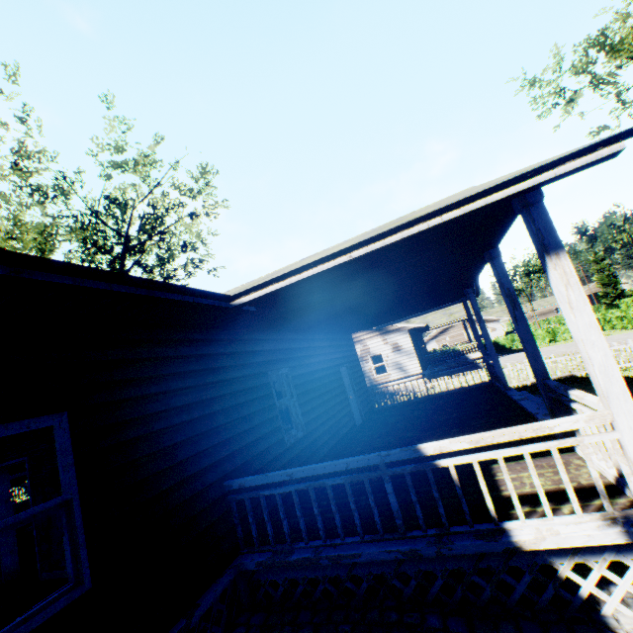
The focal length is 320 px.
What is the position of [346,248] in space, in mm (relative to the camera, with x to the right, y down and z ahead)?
(339, -761, 3557)

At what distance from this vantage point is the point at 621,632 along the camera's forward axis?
9.46ft

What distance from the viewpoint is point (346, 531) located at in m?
4.48

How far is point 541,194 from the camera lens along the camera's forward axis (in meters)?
3.40

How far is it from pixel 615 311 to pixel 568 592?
136 feet

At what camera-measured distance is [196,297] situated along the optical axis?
358cm

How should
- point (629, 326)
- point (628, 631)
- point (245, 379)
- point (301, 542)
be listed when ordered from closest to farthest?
point (628, 631), point (301, 542), point (245, 379), point (629, 326)

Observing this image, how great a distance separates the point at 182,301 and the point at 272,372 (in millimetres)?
3889

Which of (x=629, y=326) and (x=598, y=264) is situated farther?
(x=598, y=264)

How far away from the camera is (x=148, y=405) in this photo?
3.99 metres

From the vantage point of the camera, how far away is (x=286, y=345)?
8.07 meters

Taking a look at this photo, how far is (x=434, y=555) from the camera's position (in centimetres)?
347

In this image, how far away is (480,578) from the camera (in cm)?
350

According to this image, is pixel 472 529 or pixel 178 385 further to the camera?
pixel 178 385

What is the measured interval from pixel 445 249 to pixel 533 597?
428 centimetres

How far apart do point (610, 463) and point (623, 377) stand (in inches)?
466

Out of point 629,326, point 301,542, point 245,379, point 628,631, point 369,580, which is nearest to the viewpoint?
point 628,631

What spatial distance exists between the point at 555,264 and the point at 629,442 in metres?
1.85

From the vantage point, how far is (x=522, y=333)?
554cm

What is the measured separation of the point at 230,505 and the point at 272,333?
378cm

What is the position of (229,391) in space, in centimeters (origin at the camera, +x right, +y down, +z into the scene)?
(-150, 130, 550)

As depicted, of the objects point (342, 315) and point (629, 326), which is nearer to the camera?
point (342, 315)

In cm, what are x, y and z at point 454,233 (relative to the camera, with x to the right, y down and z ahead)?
(185, -110, 423)
